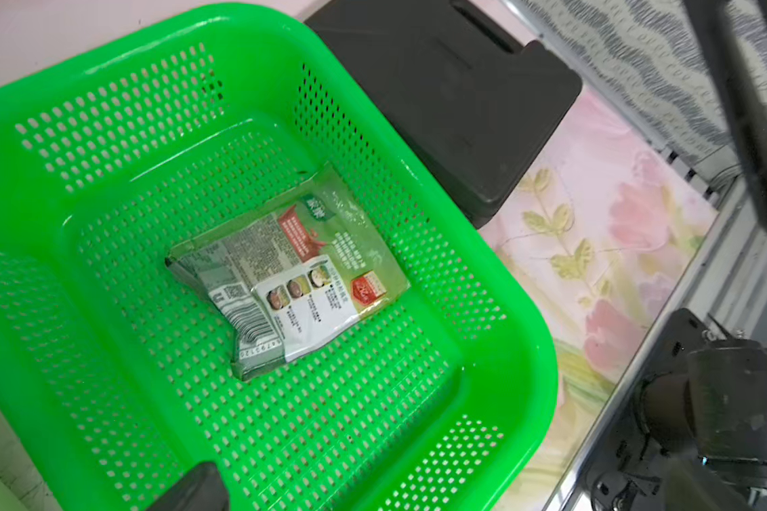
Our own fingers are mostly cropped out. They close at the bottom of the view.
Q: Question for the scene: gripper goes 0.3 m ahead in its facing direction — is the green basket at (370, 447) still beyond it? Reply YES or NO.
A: NO
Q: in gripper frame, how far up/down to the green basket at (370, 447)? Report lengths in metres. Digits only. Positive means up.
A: -0.21
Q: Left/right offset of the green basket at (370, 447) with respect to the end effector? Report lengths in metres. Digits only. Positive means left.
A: +0.06
